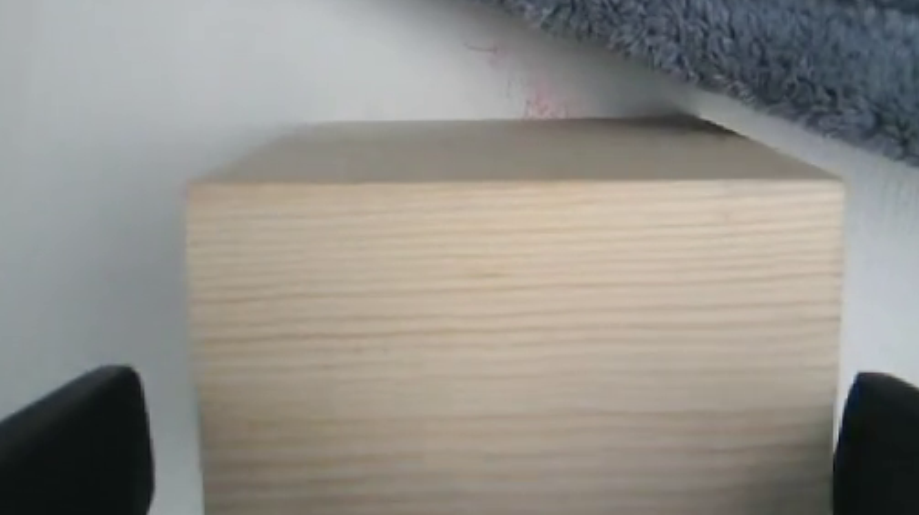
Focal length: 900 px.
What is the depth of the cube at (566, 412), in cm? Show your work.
Physical span ≈ 7.4 cm
Opposite edges: (200, 412), (830, 412)
Apparent span = 830 - 200 = 630 px
Depth = focal length × physical span / apparent span = 900 × 7.4 / 630 = 10.6 cm
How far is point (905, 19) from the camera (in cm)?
13.1
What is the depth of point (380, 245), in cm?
10.5
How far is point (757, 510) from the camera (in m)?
0.108
